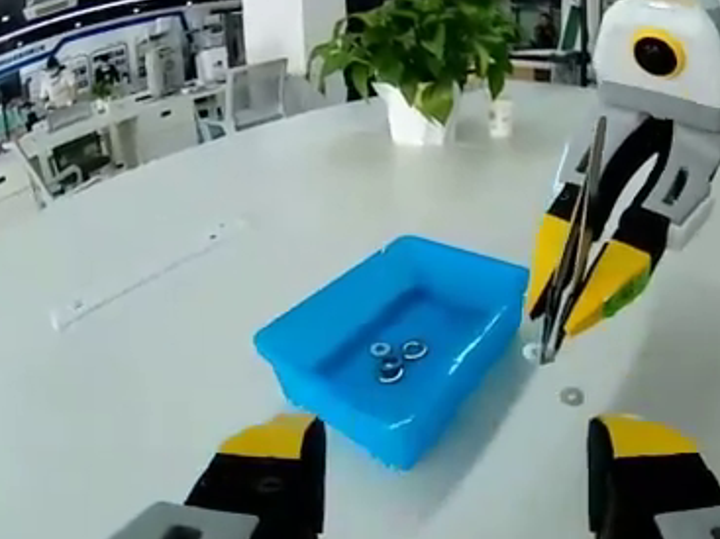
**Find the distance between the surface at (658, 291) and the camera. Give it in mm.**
309 mm

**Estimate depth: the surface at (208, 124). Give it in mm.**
2499 mm

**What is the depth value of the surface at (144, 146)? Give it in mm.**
2316 mm

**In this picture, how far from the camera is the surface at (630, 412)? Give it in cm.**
21.4 cm

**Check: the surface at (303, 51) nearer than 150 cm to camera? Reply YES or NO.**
NO

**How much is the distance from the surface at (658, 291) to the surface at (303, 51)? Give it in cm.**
319.4 cm

